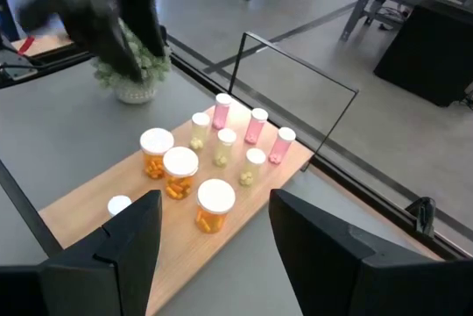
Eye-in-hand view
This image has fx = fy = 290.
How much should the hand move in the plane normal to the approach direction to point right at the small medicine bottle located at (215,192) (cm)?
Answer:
1.3 cm to the right; 10.2 cm down
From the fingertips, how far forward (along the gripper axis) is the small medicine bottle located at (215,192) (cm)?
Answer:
20.8 cm
